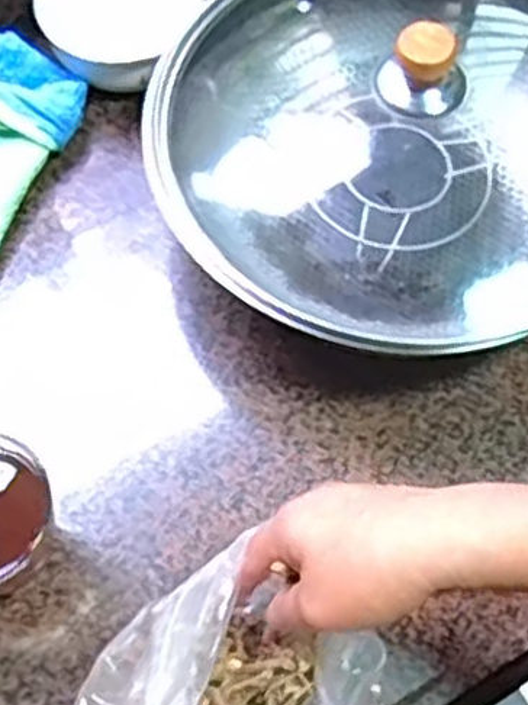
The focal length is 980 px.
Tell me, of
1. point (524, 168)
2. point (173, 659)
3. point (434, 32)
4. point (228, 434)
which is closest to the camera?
point (173, 659)

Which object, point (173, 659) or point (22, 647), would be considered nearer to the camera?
point (173, 659)

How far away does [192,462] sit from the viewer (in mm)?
630

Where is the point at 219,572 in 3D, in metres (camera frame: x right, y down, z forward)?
(-0.023, 0.114, 0.509)

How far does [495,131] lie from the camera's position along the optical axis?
724 mm

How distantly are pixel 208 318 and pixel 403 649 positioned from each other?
0.255 meters

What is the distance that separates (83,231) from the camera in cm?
71.6

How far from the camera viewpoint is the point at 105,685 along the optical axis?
52.4cm

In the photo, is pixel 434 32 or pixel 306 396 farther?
pixel 306 396

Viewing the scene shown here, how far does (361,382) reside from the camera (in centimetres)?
66.2

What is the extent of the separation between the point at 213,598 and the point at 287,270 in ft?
0.851

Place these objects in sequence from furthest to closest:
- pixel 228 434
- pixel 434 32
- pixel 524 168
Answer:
1. pixel 524 168
2. pixel 228 434
3. pixel 434 32

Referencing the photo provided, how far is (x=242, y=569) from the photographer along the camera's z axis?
0.498m

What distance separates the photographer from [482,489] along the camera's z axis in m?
0.444

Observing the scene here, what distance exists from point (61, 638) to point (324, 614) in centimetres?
20.3

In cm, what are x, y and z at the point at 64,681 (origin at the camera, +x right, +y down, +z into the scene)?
(-11.5, 19.0, 57.3)

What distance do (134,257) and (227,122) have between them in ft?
0.503

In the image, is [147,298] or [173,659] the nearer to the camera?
[173,659]

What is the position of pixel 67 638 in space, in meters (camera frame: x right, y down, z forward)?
(-0.115, 0.169, 0.585)

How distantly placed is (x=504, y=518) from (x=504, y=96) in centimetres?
40.5

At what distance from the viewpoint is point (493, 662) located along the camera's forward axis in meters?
0.566

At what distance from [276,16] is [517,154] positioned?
214 millimetres

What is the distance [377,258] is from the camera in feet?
2.234
